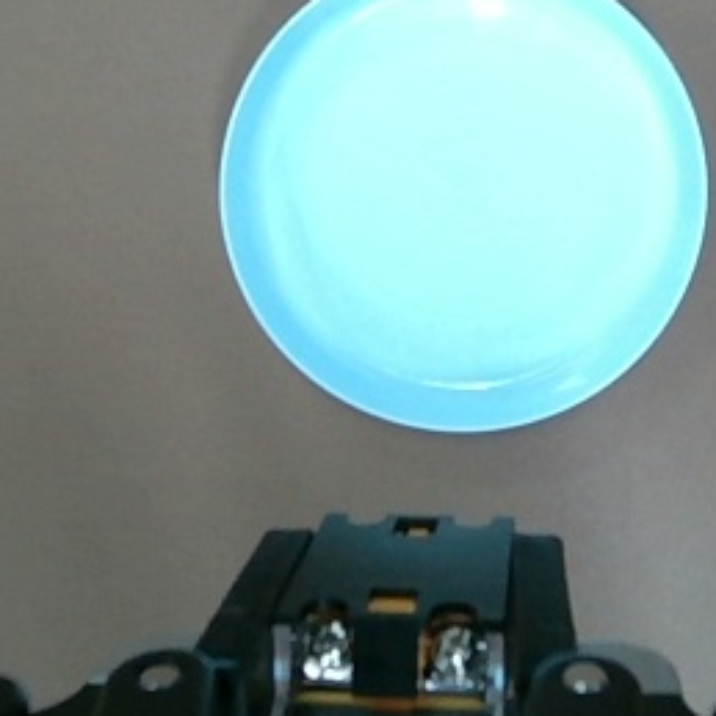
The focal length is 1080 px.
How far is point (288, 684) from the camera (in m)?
0.14
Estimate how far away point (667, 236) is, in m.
0.42
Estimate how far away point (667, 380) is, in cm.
44.2
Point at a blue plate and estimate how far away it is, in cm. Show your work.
Position in the image: (460, 175)
Opposite edges: (222, 189), (706, 189)
Size in the image = 706 - 222 = 484 px
Actual size: about 18.6 cm
Depth = focal length * actual size / size in the image = 1080 * 18.6 / 484 = 41.5 cm
